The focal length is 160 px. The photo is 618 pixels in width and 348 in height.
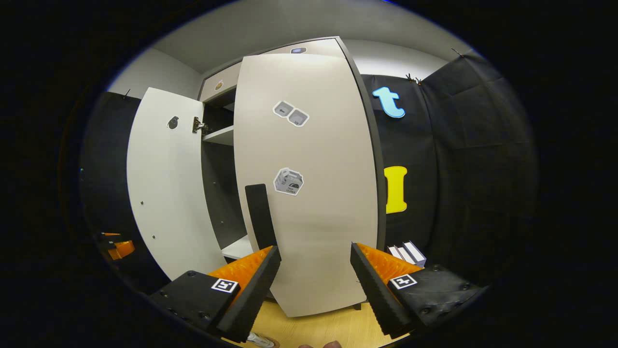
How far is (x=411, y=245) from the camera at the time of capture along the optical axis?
0.475m

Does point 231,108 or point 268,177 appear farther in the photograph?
point 231,108

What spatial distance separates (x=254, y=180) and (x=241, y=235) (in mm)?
404

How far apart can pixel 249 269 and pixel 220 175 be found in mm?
504

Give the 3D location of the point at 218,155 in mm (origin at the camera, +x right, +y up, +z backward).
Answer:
(-338, 93, -497)

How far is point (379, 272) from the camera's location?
0.082 m

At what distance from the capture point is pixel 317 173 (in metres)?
0.307

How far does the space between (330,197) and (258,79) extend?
37.3 cm

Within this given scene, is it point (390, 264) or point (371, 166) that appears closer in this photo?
point (390, 264)

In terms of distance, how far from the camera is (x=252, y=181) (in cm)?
32.1

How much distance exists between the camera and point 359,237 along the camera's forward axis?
307 millimetres

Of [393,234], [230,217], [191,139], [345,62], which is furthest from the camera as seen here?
[393,234]

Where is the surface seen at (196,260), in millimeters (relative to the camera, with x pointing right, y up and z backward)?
(-329, -274, -297)

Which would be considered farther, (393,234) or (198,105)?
(393,234)

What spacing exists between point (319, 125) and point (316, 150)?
6.1 cm

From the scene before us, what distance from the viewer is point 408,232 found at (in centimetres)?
83.6

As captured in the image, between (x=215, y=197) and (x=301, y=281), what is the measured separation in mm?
405

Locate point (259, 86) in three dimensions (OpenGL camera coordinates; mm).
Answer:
(-124, 255, -309)

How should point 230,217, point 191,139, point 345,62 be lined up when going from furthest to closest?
1. point 230,217
2. point 191,139
3. point 345,62

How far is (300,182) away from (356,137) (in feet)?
0.511

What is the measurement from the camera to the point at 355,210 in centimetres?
30.4

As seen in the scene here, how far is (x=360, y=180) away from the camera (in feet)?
0.982

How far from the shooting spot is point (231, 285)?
0.062 metres
